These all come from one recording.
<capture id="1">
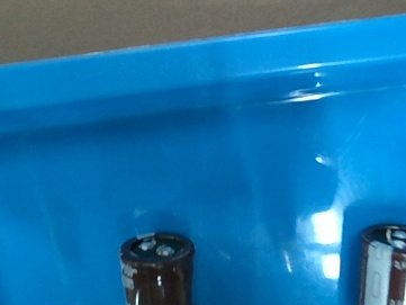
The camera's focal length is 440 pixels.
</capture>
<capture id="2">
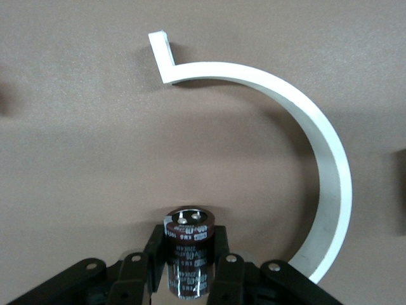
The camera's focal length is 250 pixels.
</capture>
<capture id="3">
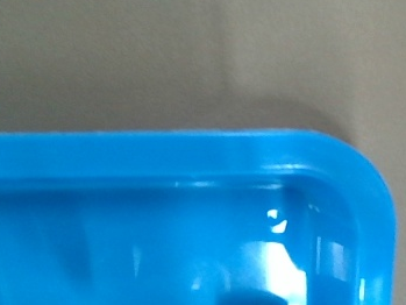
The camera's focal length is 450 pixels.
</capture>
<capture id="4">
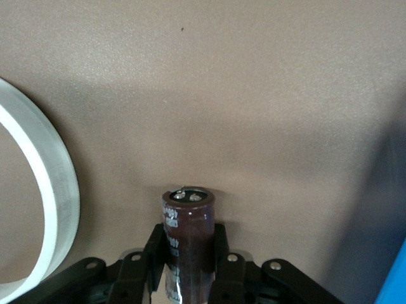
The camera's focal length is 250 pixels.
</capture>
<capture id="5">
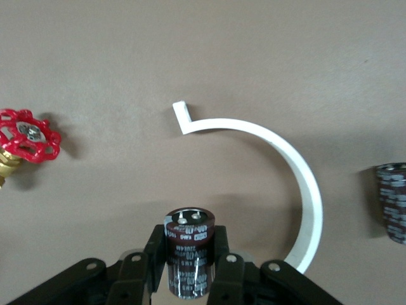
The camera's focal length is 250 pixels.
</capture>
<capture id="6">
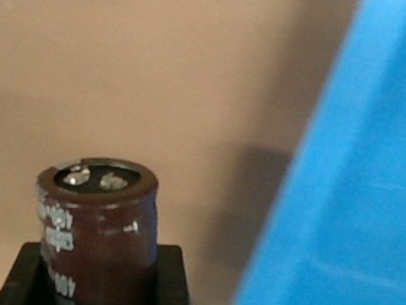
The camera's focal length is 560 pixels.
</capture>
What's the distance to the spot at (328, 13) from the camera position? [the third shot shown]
16.9 cm

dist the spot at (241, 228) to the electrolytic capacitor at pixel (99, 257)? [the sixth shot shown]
10.6 cm

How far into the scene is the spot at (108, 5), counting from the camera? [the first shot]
16.9 cm

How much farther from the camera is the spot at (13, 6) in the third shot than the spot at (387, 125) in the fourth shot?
3.9 cm

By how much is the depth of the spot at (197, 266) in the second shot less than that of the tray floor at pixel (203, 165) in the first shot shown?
4.2 cm

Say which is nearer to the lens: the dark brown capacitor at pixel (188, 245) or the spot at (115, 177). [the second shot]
the dark brown capacitor at pixel (188, 245)

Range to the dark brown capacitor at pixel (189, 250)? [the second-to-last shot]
13.3 cm

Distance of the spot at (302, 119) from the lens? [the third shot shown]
17.4 cm

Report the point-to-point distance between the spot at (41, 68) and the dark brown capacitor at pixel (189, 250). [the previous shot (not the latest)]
20.6 cm

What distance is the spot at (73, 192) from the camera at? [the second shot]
16.2 cm

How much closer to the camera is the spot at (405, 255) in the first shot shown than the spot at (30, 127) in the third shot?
2.6 cm

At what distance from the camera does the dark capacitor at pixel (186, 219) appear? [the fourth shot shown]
12.7 cm

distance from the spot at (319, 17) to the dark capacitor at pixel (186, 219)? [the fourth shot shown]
12.4 cm

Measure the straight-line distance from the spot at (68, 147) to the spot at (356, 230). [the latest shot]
11.5 cm

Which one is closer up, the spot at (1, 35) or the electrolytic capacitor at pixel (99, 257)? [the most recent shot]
the electrolytic capacitor at pixel (99, 257)

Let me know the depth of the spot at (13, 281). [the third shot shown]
18.4 cm

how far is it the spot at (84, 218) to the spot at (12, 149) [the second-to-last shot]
8.6 cm

